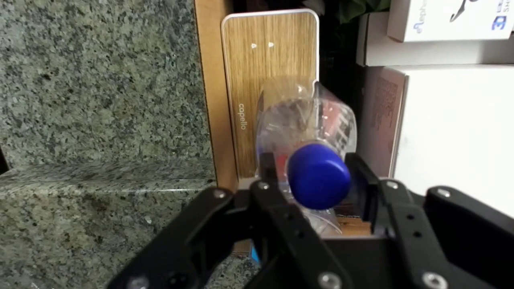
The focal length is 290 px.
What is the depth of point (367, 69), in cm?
34.3
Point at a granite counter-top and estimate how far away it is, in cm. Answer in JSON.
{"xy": [86, 212], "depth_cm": 43.8}
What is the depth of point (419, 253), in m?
0.08
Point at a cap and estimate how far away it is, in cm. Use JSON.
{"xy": [318, 174], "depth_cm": 14.9}
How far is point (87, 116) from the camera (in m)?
0.51
